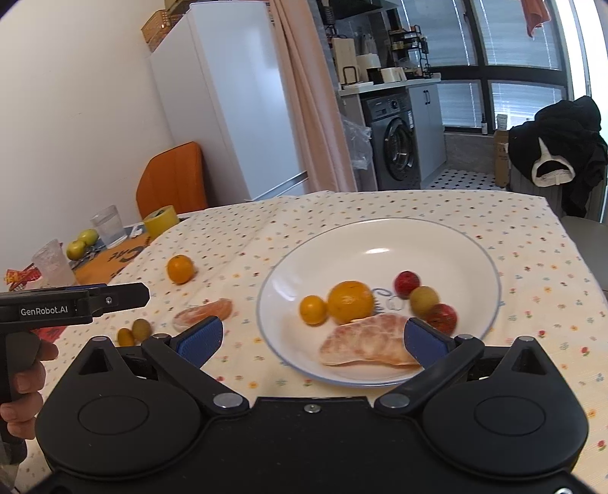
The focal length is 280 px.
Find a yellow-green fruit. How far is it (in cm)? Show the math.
Pixel: (423, 297)
Edges: (411, 310), (433, 289)
Apparent size = √((433 − 411)² + (310 − 289)²) = 30 px
Actual size ≈ 2.4 cm
Depth = focal length × actual size ÷ apparent size = 280 × 2.4 ÷ 30 = 22.4 cm
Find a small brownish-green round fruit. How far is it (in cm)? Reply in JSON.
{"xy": [142, 330], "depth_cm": 27.7}
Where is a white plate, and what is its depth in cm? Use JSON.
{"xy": [372, 251], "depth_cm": 30.0}
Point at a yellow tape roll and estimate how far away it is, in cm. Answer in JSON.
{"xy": [163, 218], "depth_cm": 55.6}
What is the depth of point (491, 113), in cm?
193.3
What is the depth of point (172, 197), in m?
1.203
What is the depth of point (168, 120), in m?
1.179
